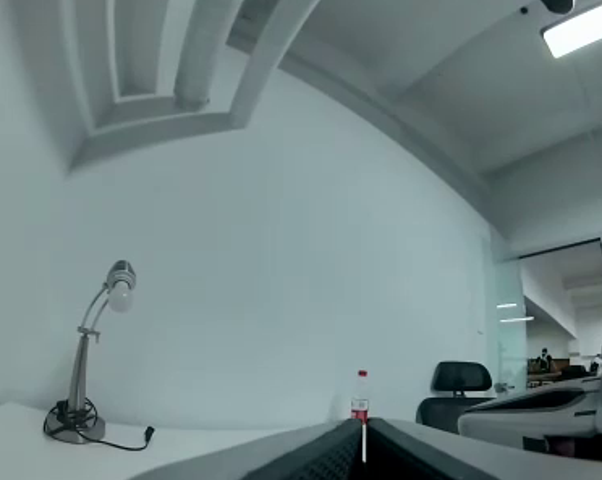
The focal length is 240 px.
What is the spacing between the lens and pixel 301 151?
1.18m

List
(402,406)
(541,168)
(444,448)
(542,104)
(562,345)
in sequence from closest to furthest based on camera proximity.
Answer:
(444,448), (402,406), (542,104), (541,168), (562,345)

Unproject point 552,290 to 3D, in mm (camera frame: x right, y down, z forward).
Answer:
(4781, 697, 3087)

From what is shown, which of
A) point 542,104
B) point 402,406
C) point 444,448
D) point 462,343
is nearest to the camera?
point 444,448

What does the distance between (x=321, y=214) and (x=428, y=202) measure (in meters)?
0.88

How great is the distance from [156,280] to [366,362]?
0.85 meters

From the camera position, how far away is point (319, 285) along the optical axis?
38.00 inches

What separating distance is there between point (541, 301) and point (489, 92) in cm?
340.0

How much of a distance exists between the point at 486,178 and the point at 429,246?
218.3cm

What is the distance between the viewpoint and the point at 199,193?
35.93 inches

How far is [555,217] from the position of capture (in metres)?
1.80

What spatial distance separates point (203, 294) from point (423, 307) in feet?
3.54

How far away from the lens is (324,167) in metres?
1.21

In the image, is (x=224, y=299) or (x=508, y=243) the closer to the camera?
(x=224, y=299)

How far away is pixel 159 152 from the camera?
907 millimetres

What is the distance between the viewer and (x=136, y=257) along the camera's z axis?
751mm

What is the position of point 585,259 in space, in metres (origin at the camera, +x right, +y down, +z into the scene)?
(5.162, -0.007, 2.679)

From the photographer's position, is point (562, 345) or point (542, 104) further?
point (562, 345)

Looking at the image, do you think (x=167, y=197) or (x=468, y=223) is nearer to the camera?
(x=167, y=197)

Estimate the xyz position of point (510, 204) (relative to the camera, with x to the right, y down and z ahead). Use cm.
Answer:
(245.6, -57.7, 232.4)

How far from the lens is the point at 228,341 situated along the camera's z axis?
0.76 m

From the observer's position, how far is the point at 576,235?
1.55m

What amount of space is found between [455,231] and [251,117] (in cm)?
150.6
